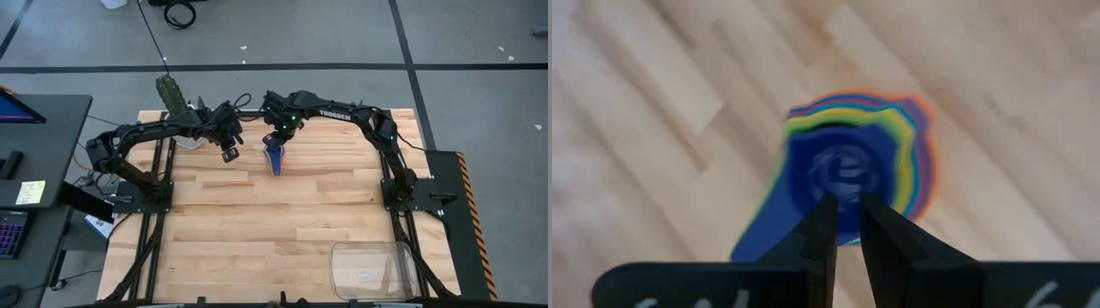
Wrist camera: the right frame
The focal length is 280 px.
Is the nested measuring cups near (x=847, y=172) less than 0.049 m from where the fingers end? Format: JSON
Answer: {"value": true}
